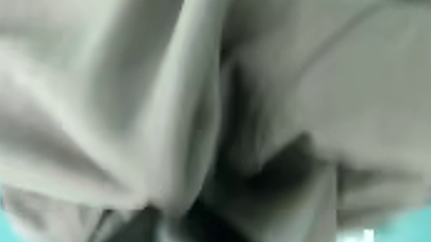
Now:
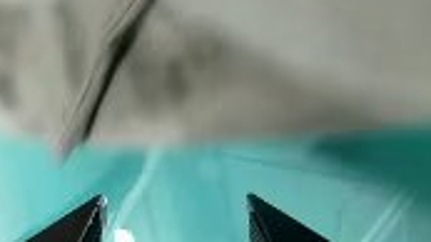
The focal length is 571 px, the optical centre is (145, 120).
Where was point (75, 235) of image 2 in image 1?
on the gripper
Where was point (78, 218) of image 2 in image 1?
on the gripper
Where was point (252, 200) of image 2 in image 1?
on the gripper
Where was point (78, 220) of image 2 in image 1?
on the gripper
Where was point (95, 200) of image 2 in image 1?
on the gripper
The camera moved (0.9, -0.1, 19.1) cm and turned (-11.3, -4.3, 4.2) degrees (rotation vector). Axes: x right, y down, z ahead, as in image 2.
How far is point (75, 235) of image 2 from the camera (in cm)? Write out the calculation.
Same point in image 1: it moves with the camera, so can't triangulate
Depth by eye: about 13.4 cm
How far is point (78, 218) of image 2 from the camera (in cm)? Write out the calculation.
Same point in image 1: it moves with the camera, so can't triangulate
Depth by eye: about 14.5 cm
